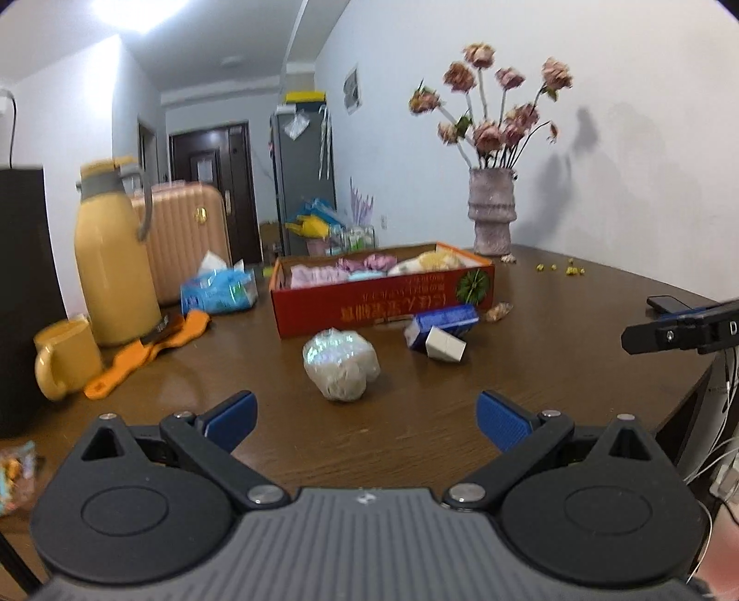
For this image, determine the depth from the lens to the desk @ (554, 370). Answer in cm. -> Estimated at 33.0 cm.
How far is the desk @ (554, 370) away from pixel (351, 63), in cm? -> approx 269.8 cm
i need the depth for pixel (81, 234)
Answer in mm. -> Pixel (81, 234) sits about 410 mm away.
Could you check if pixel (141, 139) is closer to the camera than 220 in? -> yes
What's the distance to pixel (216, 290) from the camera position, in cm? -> It's roughly 57.0 cm from the lens.
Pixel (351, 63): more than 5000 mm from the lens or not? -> no
